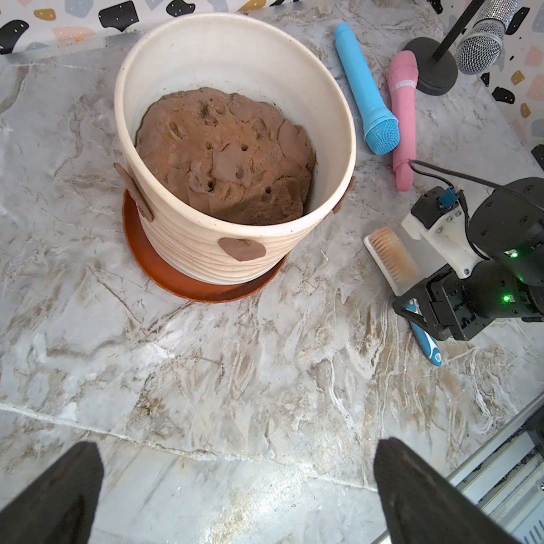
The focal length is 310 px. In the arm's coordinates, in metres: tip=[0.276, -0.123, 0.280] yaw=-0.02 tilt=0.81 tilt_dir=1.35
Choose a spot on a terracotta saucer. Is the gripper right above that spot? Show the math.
Terracotta saucer: at (174, 282)
Going straight down, the gripper lands at: (191, 408)
Offset right in the picture ≈ -0.028 m
Offset up in the picture ≈ 0.132 m
Picture right, in the arm's axes = (cos(yaw), sin(yaw)) = (cos(-0.02), sin(-0.02)) = (1.000, -0.020)
Picture up, in the arm's axes = (-sin(yaw), cos(yaw)) = (0.020, 1.000)
Move = offset right · picture right + offset up · picture up = -0.028 · (1.000, -0.020) + 0.132 · (0.020, 1.000) = (-0.025, 0.133) m
Goal = tip + move = (0.276, -0.123) + (-0.025, 0.133) = (0.251, 0.010) m
Length of the move = √((-0.025)² + 0.133²) = 0.135 m
Lined up (within 0.02 m)? 0.135 ≥ 0.02, so no
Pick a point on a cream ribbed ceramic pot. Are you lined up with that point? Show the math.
Cream ribbed ceramic pot: at (225, 51)
Going straight down, the gripper lands at: (191, 408)
Offset right in the picture ≈ 0.010 m
Offset up in the picture ≈ 0.318 m
Picture right, in the arm's axes = (cos(yaw), sin(yaw)) = (cos(-0.02), sin(-0.02)) = (1.000, -0.020)
Picture up, in the arm's axes = (-sin(yaw), cos(yaw)) = (0.020, 1.000)
Move = offset right · picture right + offset up · picture up = 0.010 · (1.000, -0.020) + 0.318 · (0.020, 1.000) = (0.016, 0.318) m
Goal = tip + move = (0.276, -0.123) + (0.016, 0.318) = (0.292, 0.195) m
Length of the move = √(0.016² + 0.318²) = 0.318 m
Lined up (within 0.02 m)? 0.318 ≥ 0.02, so no
